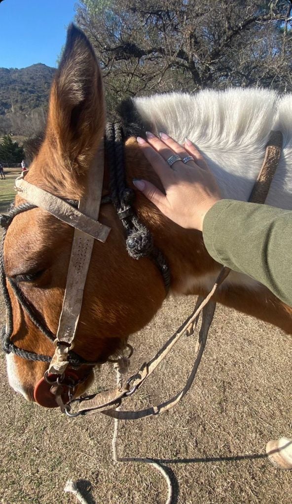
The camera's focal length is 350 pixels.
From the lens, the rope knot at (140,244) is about sixty-seven centimetres away.
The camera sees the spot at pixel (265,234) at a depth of fifty-three centimetres.
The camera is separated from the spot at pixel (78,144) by sixty-five centimetres.
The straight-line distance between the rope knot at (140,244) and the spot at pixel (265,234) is twenty-three centimetres.
